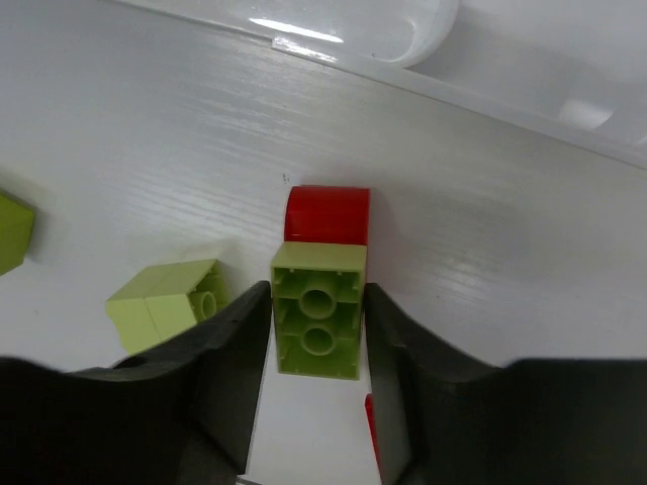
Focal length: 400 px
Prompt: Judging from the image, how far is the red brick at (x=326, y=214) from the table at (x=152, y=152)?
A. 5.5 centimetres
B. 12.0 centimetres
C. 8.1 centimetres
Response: C

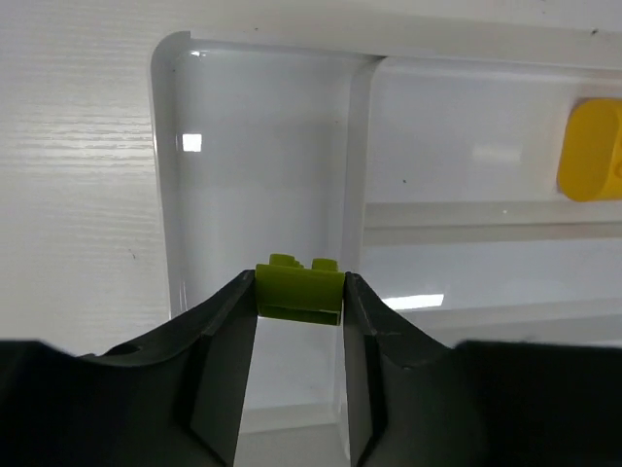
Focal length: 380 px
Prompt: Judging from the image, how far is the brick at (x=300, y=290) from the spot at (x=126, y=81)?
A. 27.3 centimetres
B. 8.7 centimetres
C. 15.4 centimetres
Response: C

